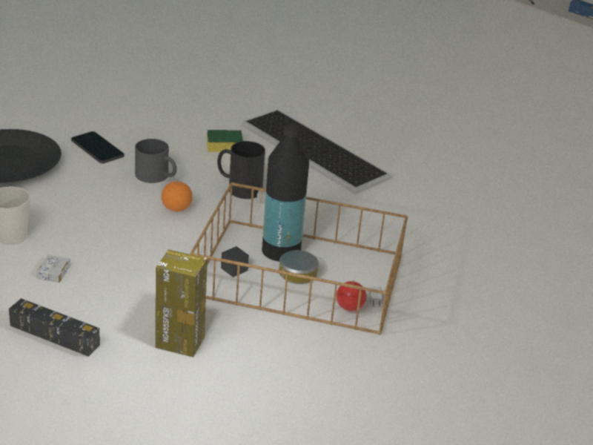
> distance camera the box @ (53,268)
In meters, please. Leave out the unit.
2.16
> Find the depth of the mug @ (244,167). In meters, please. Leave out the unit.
2.44
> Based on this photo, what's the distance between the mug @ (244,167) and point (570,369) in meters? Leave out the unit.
0.88
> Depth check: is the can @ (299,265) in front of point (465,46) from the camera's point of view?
Yes
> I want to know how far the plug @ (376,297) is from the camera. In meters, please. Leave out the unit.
2.17
